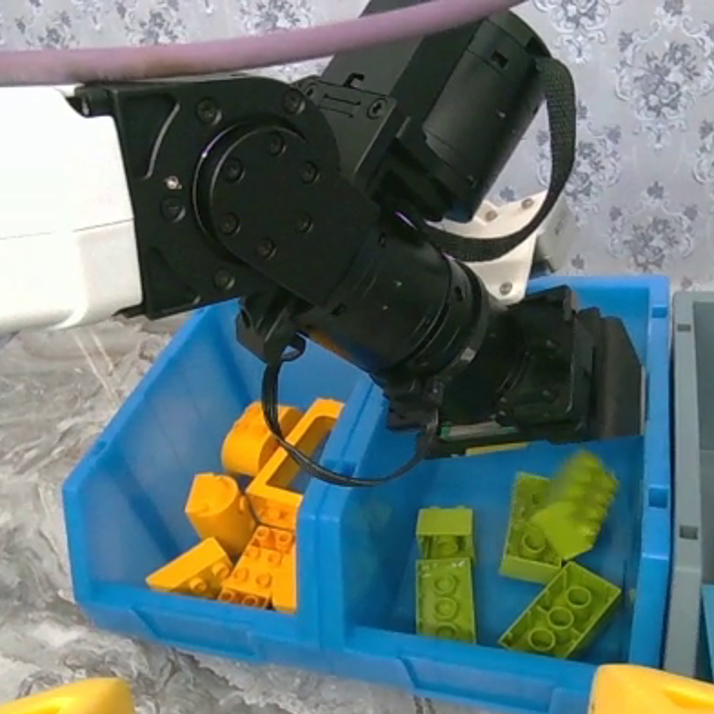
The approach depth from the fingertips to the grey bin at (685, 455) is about 20.6 cm.
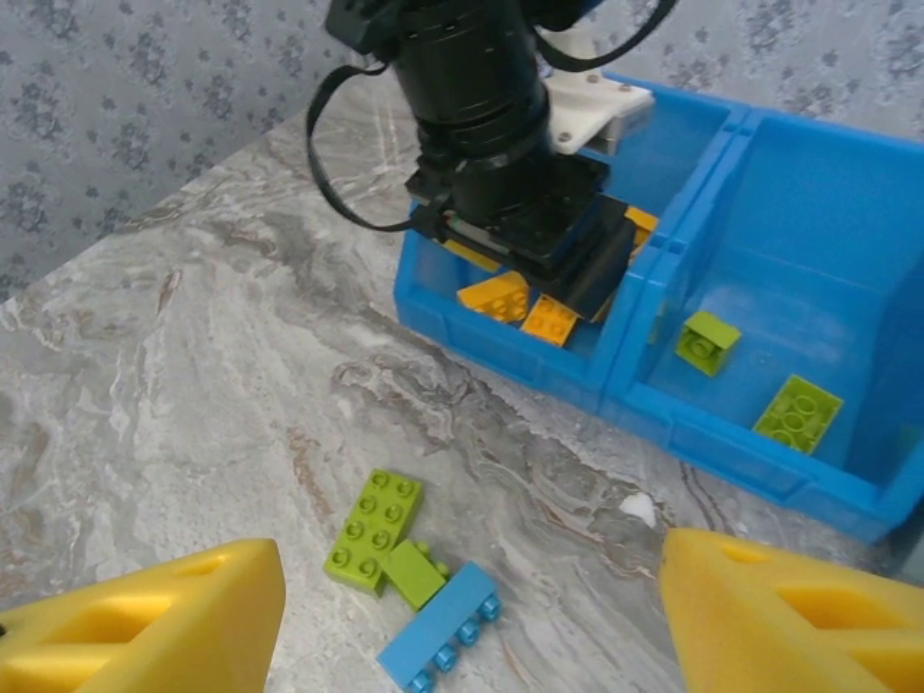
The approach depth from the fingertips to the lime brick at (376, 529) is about 17.0 cm.
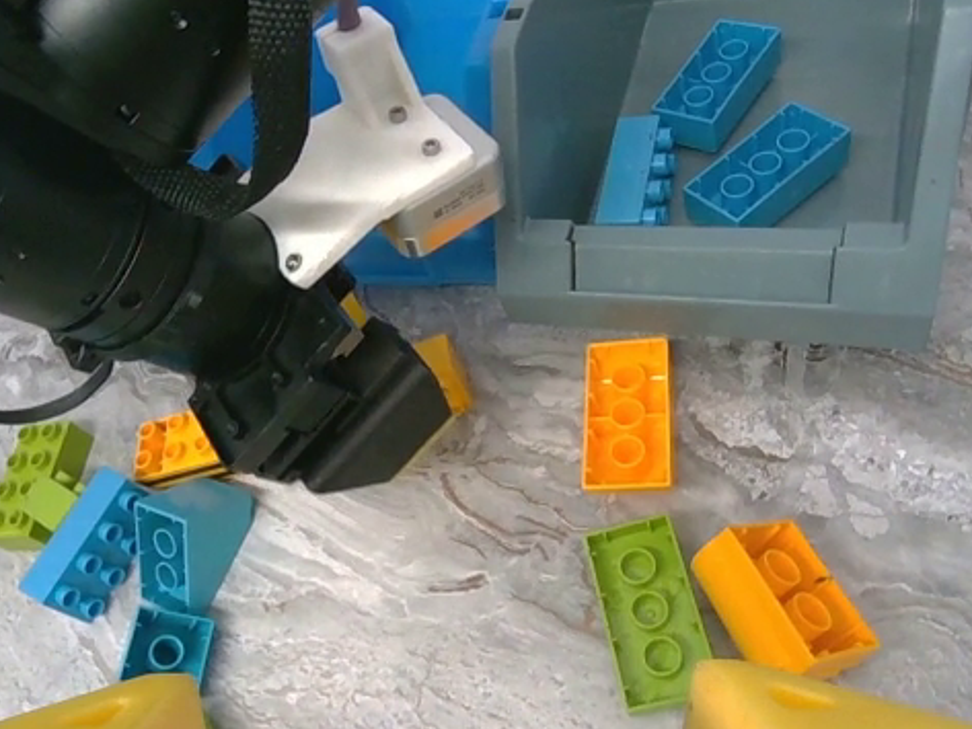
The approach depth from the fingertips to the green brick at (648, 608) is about 15.0 cm.
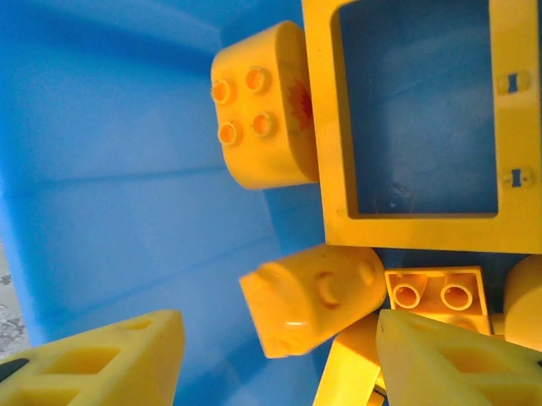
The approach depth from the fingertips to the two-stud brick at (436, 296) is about 2.2 cm.
